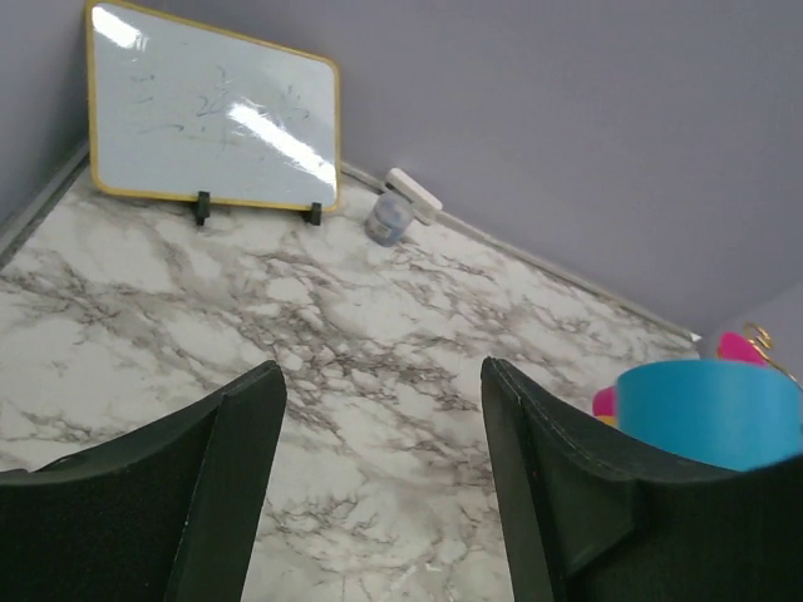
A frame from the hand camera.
Comparing the whiteboard with the small jar, the nearer to the camera is the whiteboard.
Edge to edge, the small jar spans 54 millimeters.
The object referred to as the small jar is roughly 77 millimeters long.
